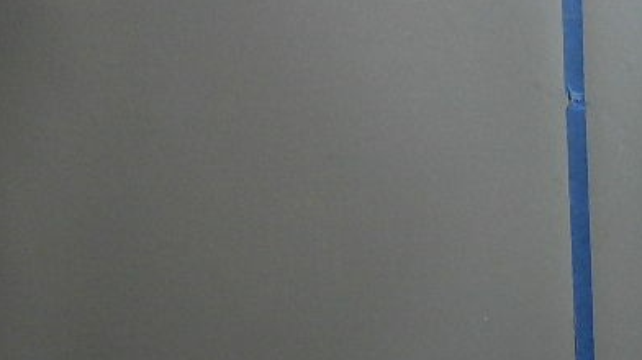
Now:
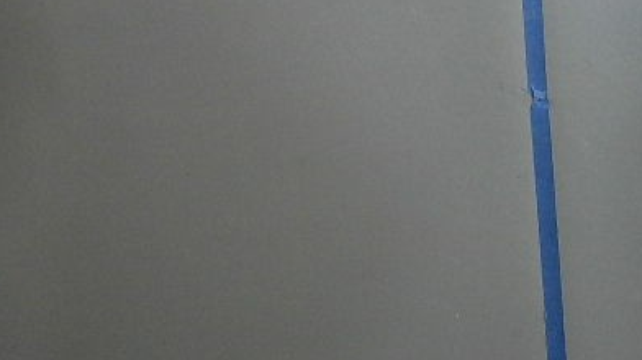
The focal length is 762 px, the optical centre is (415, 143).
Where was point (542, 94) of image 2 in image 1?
[579, 95]
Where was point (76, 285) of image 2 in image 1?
[96, 279]
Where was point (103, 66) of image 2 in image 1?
[129, 56]
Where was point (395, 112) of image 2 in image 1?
[428, 110]
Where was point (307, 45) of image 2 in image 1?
[339, 39]
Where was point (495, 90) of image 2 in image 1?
[531, 91]
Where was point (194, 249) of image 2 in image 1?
[218, 245]
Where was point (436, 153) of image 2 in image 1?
[468, 153]
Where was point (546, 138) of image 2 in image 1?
[581, 141]
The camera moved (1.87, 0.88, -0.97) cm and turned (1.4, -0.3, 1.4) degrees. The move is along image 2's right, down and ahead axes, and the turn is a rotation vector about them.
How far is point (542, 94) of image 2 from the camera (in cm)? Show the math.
Match in image 1: (579, 95)
Lens distortion: small
With the camera's turn undone = (579, 95) rotated by (-1.4, 0.3, -1.4) degrees = (582, 110)
Parallax in x = 582 - 542 = 40 px
Pixels from centre = 582 - 415 = 167 px
Depth = (focal length × move right - pixels from centre × move ahead) / parallax = (762 × 1.87 - 167 × (-0.97)) / 40 = (1424.94 - (-161.99)) / 40 = 1586.93 / 40 = 39.7 cm
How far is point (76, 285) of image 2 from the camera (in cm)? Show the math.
Match in image 1: (96, 279)
Lens distortion: small
With the camera's turn undone = (96, 279) rotated by (-1.4, 0.3, -1.4) degrees = (103, 306)
Parallax in x = 103 - 76 = 27 px
Pixels from centre = 103 - 415 = -312 px
Depth = (focal length × move right - pixels from centre × move ahead) / parallax = (762 × 1.87 - (-312) × (-0.97)) / 27 = (1424.94 - 302.64) / 27 = 1122.3 / 27 = 41.6 cm
